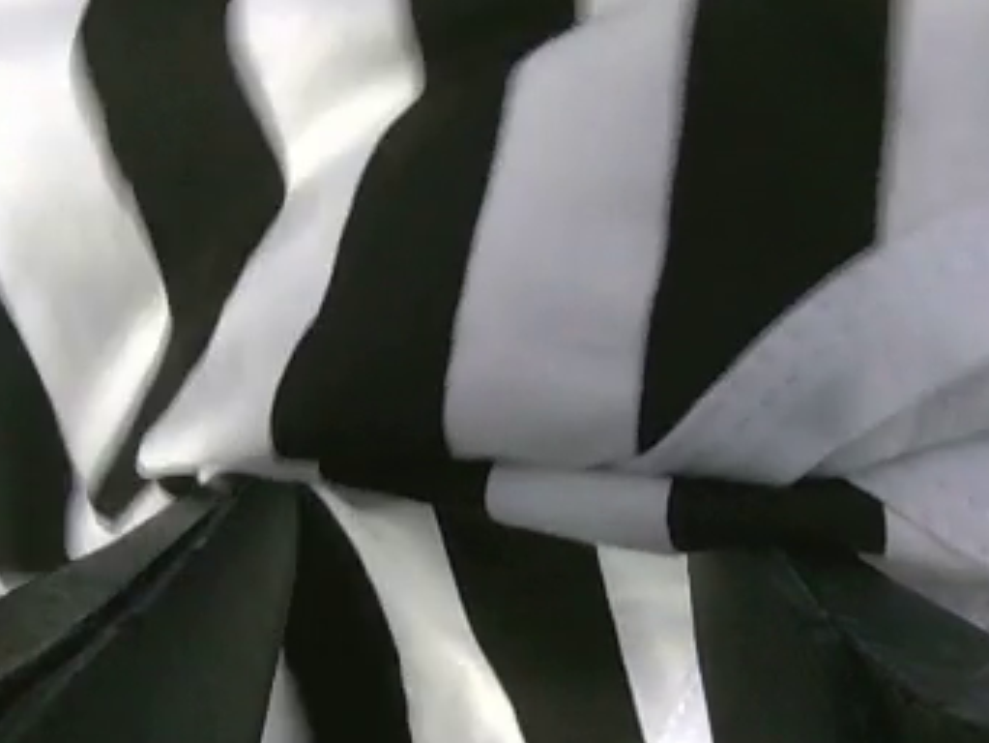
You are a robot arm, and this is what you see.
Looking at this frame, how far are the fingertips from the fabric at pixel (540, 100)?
5cm
